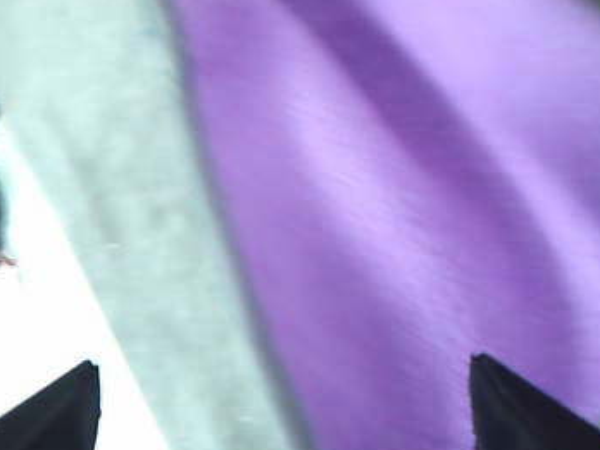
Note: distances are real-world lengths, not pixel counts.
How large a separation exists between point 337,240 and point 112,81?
0.188m

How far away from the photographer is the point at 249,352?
281mm

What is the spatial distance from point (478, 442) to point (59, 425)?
6.1cm

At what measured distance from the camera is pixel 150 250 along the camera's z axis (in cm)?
34.4

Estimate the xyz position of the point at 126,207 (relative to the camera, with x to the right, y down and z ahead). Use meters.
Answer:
(-0.081, -0.008, 0.362)

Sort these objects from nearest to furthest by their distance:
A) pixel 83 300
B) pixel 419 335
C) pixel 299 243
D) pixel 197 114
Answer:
pixel 419 335
pixel 299 243
pixel 197 114
pixel 83 300

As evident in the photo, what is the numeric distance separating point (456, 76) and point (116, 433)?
27.9 centimetres

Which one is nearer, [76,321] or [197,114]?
[197,114]

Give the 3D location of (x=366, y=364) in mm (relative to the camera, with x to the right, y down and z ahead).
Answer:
(19, 39, 222)

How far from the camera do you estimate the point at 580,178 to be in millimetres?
164

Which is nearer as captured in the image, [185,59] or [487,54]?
[487,54]

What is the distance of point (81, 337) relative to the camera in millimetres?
423

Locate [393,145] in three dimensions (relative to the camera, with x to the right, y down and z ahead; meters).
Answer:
(0.025, -0.021, 0.206)

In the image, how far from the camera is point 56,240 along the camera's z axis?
0.449 meters

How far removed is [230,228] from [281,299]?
0.037m

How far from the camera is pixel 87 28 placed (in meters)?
0.388

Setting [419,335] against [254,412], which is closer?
[419,335]

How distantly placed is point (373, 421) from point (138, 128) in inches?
7.22

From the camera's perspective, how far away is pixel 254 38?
239 mm

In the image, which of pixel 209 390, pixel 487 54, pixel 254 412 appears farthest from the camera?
pixel 209 390

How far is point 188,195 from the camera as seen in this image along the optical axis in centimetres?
31.1

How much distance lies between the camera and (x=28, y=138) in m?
0.478

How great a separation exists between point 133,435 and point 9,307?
0.683 ft
